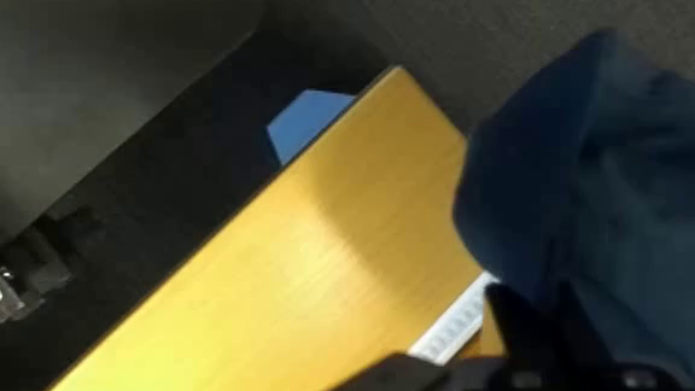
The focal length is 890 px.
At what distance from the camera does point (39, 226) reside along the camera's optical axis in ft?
1.610

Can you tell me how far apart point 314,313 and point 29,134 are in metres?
0.168

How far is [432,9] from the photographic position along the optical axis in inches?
47.65

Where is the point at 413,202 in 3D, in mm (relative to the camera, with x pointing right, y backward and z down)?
(35, -465, 4)

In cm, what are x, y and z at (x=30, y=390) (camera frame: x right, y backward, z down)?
(-46.7, -131.3, 28.9)

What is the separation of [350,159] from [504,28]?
818mm

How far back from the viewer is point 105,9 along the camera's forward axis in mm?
443

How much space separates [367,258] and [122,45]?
16.3 cm

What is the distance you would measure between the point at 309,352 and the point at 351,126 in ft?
0.402

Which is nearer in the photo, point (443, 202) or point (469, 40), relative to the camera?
point (443, 202)

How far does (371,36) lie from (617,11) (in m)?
0.346

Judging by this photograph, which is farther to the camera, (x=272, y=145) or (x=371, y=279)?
(x=272, y=145)

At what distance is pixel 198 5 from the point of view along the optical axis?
45.0 cm

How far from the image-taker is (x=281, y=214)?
1.518 ft

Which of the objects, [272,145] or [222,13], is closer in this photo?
[222,13]

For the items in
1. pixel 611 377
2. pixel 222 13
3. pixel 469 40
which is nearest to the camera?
pixel 611 377

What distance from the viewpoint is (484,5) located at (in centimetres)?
121.5

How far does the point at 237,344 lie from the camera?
46.8 centimetres

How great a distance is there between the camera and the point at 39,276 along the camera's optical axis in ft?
1.589

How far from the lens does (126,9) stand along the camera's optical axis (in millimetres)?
445

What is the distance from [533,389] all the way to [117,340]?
1.228ft

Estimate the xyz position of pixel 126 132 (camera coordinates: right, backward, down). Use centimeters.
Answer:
(-11.1, -45.5, -3.1)

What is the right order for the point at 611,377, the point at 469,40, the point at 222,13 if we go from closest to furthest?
the point at 611,377, the point at 222,13, the point at 469,40
